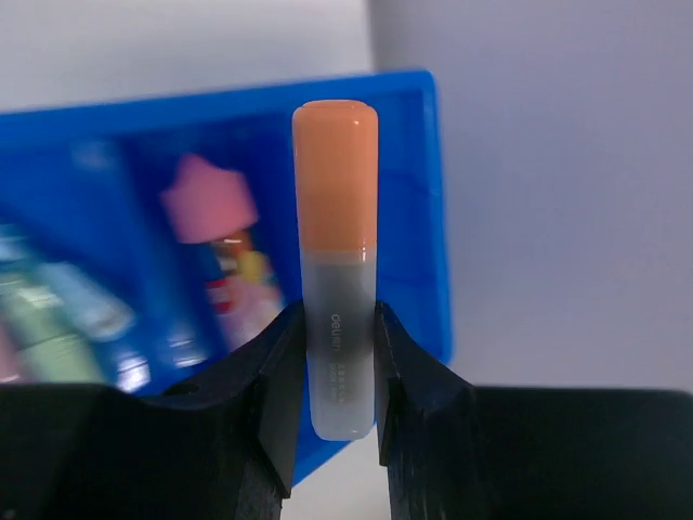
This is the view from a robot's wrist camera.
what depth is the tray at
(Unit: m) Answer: 0.271
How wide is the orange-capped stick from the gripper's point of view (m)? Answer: 0.023
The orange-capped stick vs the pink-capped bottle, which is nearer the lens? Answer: orange-capped stick
